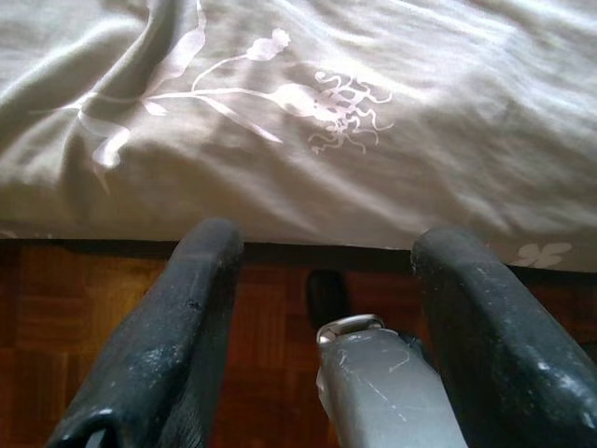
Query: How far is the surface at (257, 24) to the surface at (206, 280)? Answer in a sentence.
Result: The surface at (206, 280) lies at a distance from the surface at (257, 24) of about 227 mm.
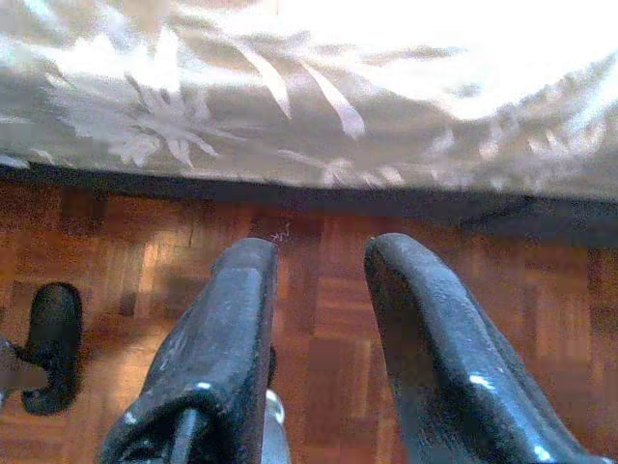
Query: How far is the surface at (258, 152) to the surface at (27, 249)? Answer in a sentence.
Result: The surface at (27, 249) lies at a distance from the surface at (258, 152) of about 526 mm.
